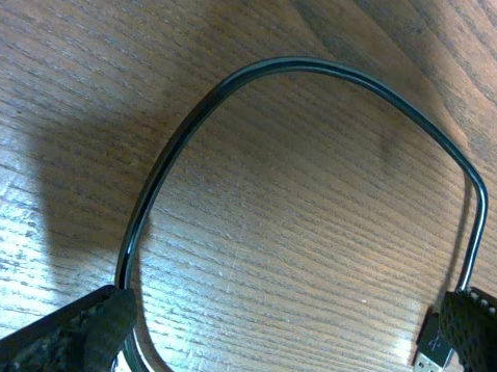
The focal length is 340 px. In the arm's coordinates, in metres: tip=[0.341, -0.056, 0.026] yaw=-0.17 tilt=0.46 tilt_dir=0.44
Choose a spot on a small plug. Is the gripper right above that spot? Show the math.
Small plug: at (435, 348)
Spot straight below the gripper: (252, 258)
Gap right in the image ≈ 0.089 m
Gap up in the image ≈ -0.058 m
Image right, in the arm's axes = (cos(yaw), sin(yaw)) = (cos(-0.17), sin(-0.17)) = (0.986, -0.169)
Image up, in the arm's axes = (-sin(yaw), cos(yaw)) = (0.169, 0.986)
Move = gap right × image right + gap up × image up = 0.089 × (0.986, -0.169) + (-0.058) × (0.169, 0.986) = (0.078, -0.072) m
Goal = tip + move = (0.341, -0.056) + (0.078, -0.072) = (0.419, -0.128) m
Length of the move = √(0.078² + (-0.072)²) = 0.106 m
Lined up (within 0.02 m)? 0.106 ≥ 0.02, so no
